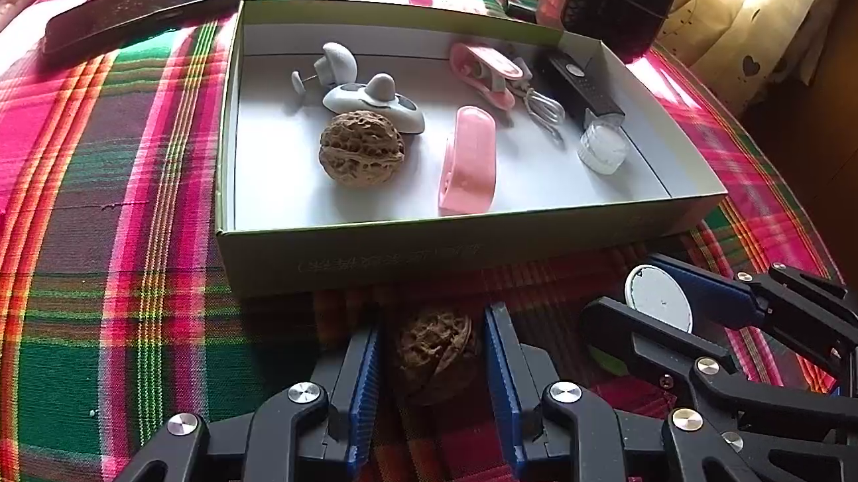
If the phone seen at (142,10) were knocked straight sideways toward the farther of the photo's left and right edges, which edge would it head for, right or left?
right

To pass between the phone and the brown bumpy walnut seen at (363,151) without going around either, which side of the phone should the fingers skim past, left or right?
right

